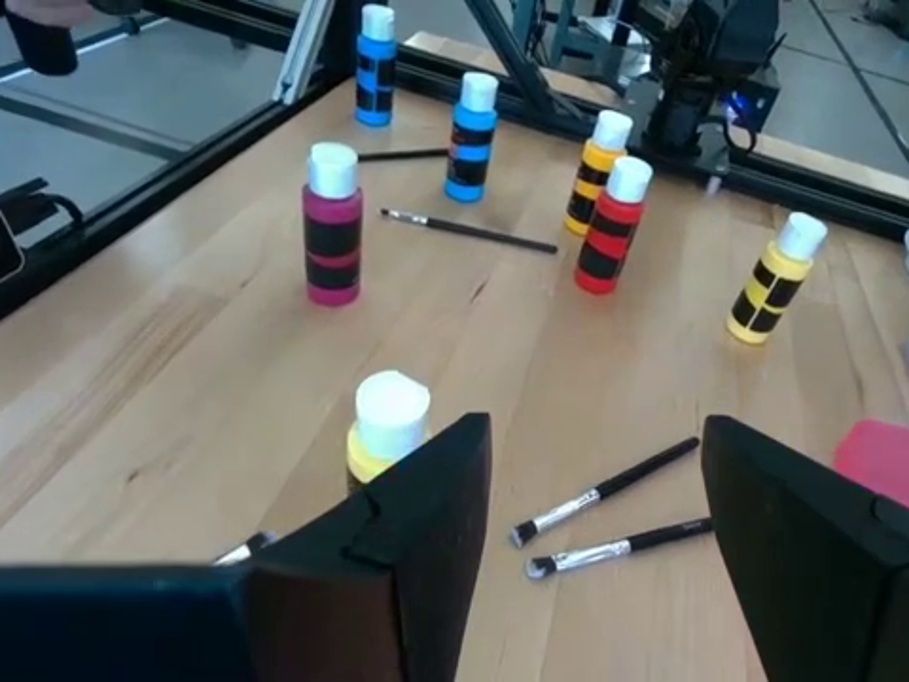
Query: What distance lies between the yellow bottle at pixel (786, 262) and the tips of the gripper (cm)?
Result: Close to 35.0 cm.
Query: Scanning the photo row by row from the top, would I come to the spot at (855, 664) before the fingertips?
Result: No.
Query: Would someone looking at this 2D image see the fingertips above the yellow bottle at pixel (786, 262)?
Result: No.
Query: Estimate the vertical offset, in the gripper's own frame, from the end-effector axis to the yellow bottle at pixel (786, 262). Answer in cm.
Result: You'd move 4.4 cm down.
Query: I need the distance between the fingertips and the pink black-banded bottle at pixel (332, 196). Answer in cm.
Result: 28.8 cm in a straight line.
